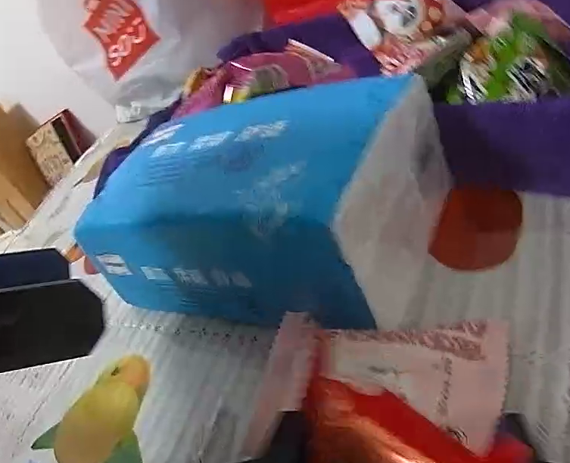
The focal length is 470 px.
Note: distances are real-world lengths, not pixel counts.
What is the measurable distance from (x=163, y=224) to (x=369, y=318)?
3.25 inches

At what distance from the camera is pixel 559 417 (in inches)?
4.11

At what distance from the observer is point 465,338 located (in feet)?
0.42

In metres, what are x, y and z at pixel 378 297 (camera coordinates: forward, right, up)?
(0.144, 0.029, -0.021)

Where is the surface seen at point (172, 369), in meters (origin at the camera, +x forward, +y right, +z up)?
(0.193, -0.050, -0.057)

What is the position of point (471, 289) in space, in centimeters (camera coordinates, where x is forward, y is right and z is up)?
(15.2, 6.5, -2.0)

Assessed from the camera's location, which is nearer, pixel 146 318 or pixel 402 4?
pixel 146 318

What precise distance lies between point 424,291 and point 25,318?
5.09 inches

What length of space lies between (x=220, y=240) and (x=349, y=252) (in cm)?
4.7

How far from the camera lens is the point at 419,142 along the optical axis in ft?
0.55

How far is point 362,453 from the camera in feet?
0.30

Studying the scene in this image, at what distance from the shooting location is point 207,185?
16.5cm

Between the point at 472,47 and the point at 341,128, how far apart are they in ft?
0.34

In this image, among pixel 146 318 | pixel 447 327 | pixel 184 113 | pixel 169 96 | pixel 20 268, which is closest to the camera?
pixel 447 327

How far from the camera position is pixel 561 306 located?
130 mm

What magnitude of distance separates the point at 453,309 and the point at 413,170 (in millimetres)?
52

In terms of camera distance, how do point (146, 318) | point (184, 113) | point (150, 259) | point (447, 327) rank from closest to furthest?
point (447, 327) → point (150, 259) → point (146, 318) → point (184, 113)

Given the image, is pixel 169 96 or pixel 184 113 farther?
pixel 169 96

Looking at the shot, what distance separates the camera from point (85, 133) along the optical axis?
871 millimetres

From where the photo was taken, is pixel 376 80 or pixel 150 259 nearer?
pixel 376 80

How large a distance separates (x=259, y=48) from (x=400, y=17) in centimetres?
17.5

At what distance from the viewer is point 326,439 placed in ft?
0.33

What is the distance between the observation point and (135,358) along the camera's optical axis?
0.21 meters
